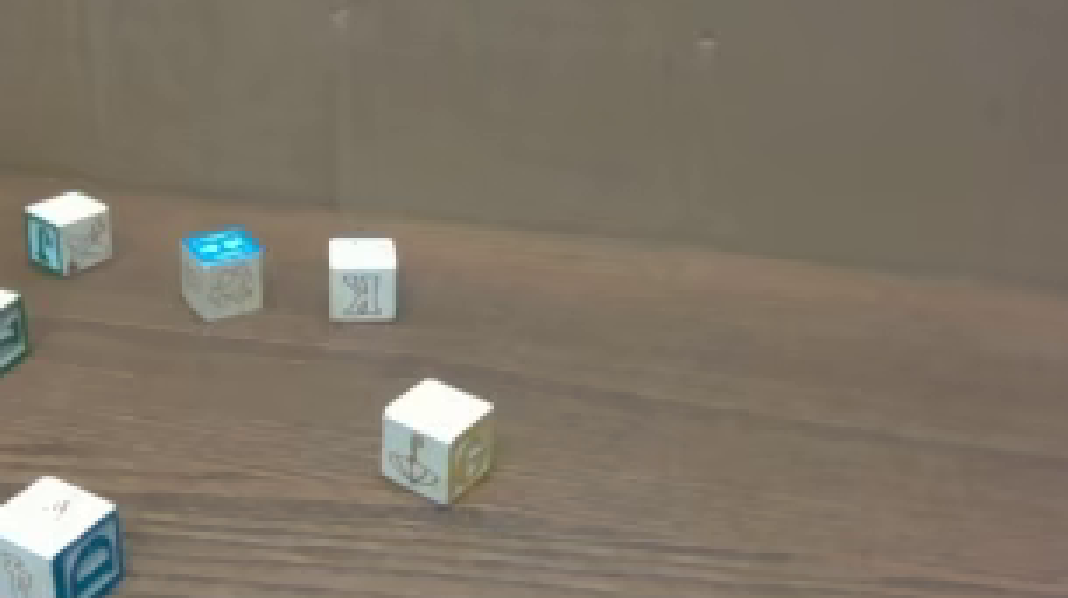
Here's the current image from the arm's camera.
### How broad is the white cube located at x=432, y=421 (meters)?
Best guess: 0.039 m.

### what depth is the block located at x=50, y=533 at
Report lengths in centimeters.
About 34.4 cm from the camera.

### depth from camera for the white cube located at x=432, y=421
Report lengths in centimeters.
Roughly 40.5 cm from the viewpoint.

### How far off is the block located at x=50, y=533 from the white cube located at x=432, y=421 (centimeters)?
Estimated: 13.5 cm.

